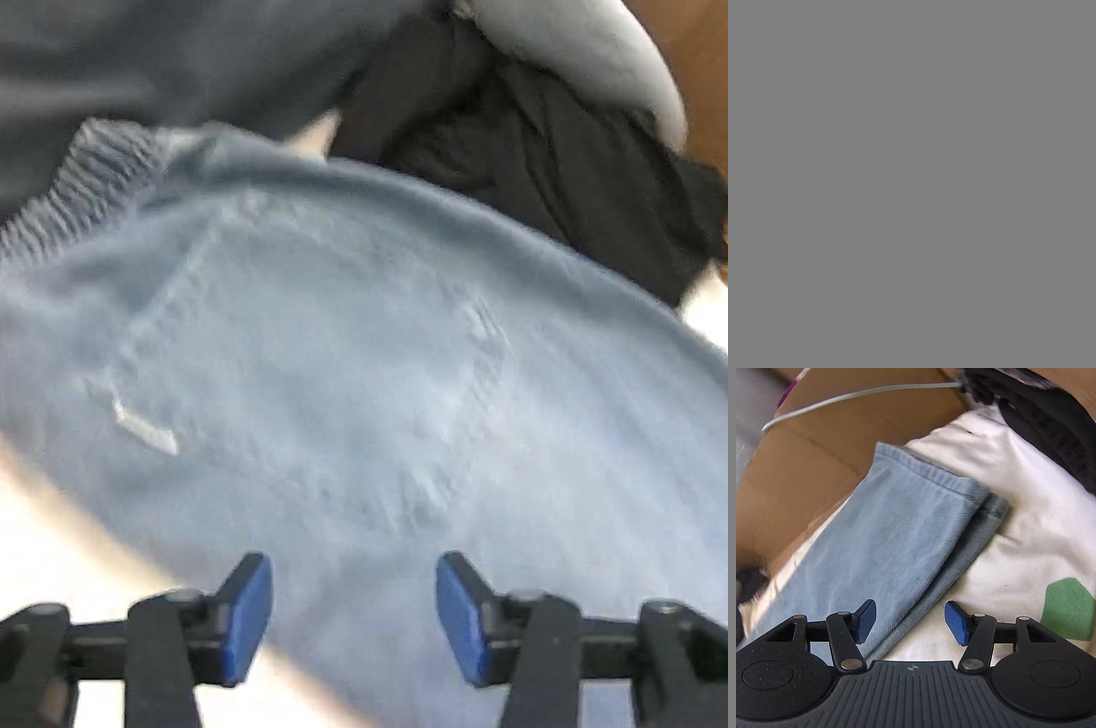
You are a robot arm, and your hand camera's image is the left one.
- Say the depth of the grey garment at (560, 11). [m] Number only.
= 0.371
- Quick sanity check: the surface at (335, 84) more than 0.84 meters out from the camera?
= No
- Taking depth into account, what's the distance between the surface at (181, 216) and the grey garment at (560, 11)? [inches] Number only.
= 11.5
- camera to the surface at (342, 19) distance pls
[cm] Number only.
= 41.3
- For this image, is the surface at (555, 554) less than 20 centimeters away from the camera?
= No
